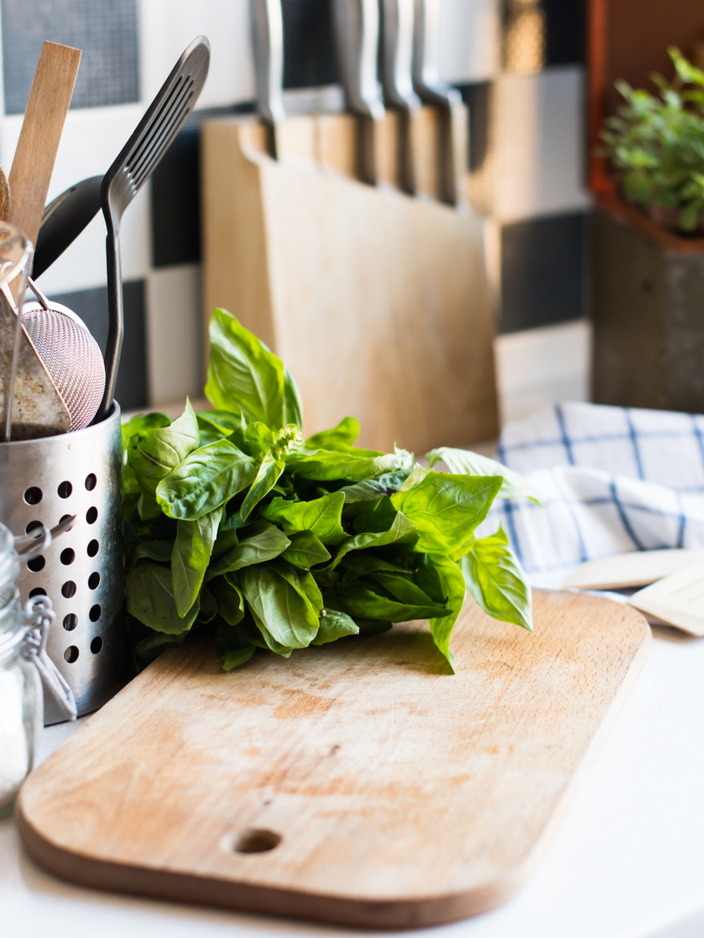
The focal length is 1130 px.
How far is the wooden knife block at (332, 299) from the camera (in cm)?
112.5
